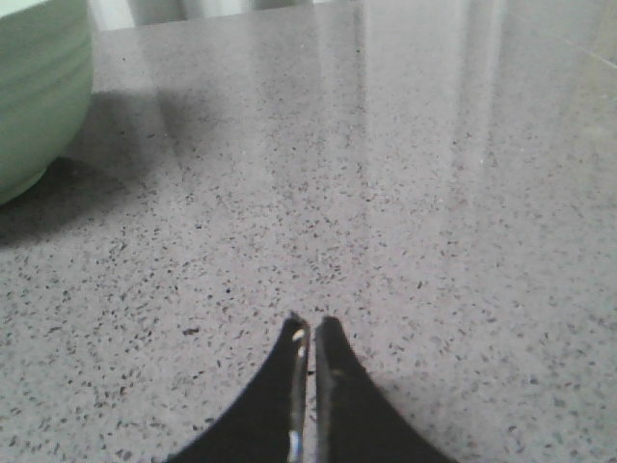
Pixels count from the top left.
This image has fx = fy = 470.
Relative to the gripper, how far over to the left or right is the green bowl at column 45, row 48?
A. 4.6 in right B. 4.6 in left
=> B. 4.6 in left
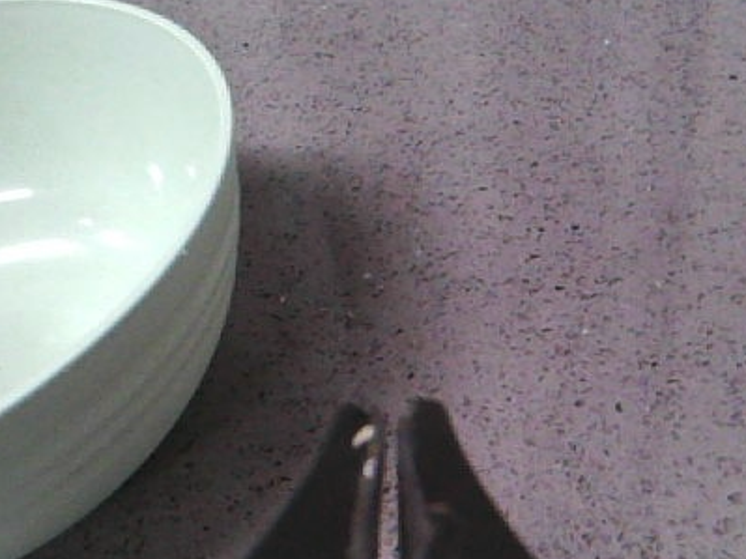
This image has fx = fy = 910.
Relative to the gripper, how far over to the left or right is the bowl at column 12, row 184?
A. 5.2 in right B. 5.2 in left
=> B. 5.2 in left
